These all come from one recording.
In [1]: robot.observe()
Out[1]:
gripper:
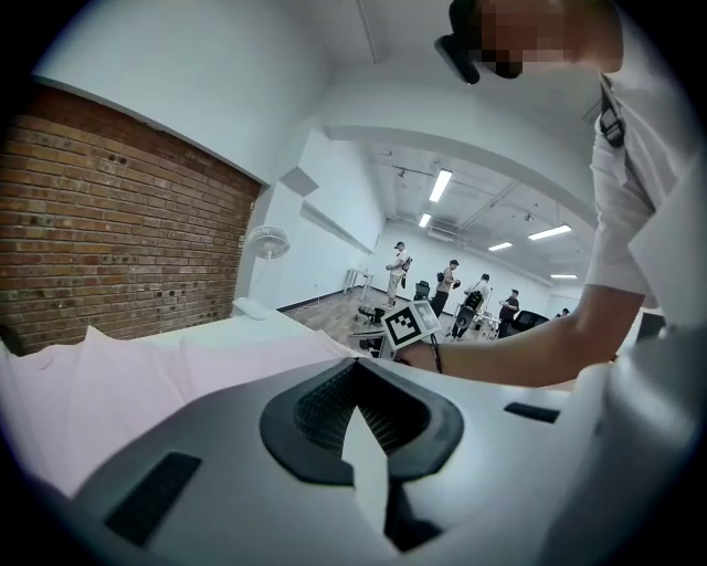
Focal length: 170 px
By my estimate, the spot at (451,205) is 12.6 ft from the camera.
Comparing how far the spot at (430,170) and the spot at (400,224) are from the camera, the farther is the spot at (400,224).
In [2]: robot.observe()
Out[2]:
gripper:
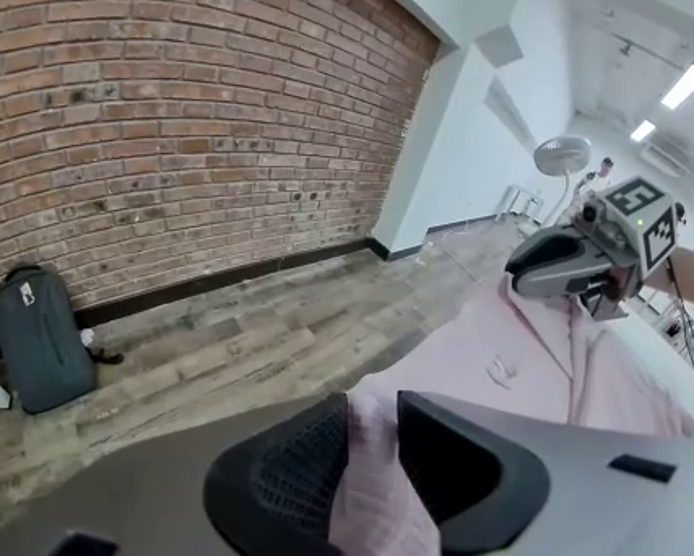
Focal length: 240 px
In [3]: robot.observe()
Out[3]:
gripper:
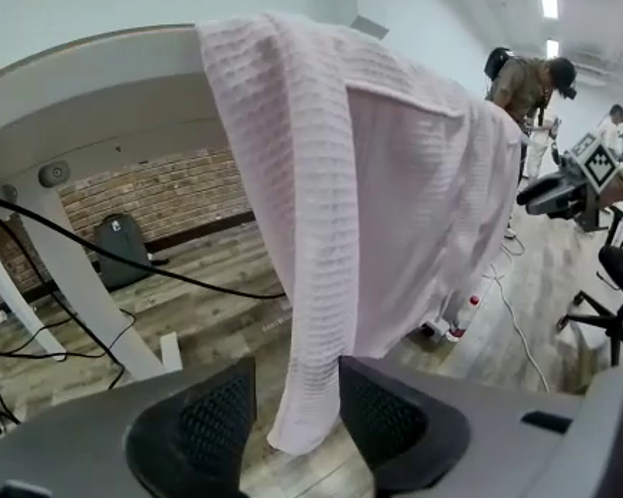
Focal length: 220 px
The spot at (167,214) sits 4.3 ft from the camera.
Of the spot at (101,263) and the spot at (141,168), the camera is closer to the spot at (101,263).
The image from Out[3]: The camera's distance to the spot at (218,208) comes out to 5.1 ft.
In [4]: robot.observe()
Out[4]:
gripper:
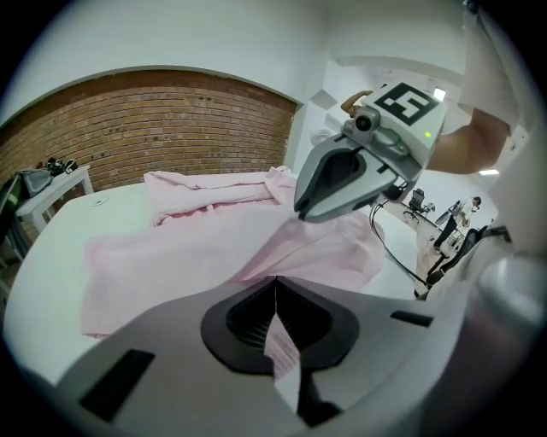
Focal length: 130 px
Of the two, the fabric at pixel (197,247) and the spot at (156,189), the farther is the spot at (156,189).
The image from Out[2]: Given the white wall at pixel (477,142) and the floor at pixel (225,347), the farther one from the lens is the white wall.
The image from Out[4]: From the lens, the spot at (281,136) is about 5.0 ft away.
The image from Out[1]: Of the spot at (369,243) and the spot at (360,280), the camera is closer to the spot at (369,243).
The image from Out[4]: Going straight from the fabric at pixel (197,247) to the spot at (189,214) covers 0.3 ft.
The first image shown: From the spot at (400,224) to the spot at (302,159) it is 16.2 ft.
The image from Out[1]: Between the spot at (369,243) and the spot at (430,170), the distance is 8.5 ft.
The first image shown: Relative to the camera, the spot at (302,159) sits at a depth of 3.9 ft.
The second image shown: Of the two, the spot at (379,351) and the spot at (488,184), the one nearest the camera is the spot at (379,351).
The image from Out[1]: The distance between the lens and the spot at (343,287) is 14.8 ft.
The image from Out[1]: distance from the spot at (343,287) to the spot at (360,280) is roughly 4.4 ft
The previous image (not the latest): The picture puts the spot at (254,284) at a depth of 3.7 ft.
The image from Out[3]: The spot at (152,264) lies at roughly 4.0 ft from the camera.
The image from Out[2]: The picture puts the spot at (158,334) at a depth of 2.9 ft.
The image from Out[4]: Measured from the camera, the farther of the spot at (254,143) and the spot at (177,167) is the spot at (254,143).
